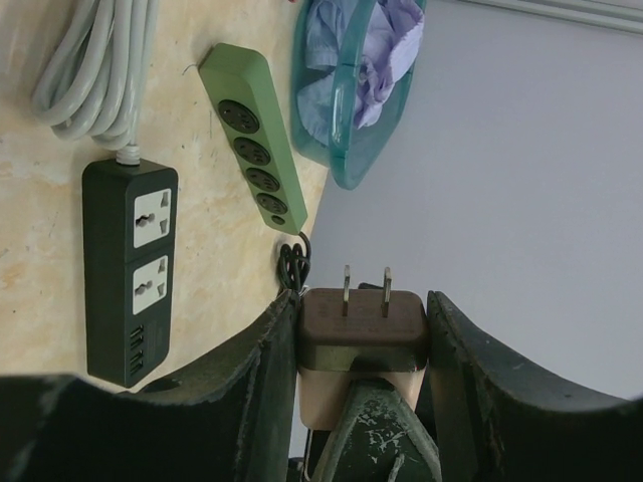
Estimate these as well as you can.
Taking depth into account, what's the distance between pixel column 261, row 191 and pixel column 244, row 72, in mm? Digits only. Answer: 166
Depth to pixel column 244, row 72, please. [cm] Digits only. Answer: 32.8
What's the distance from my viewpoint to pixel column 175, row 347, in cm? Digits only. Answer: 42.8
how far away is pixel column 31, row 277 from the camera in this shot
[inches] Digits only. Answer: 10.2
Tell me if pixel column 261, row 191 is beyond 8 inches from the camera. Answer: Yes.
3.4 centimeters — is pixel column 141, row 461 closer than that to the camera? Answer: No.
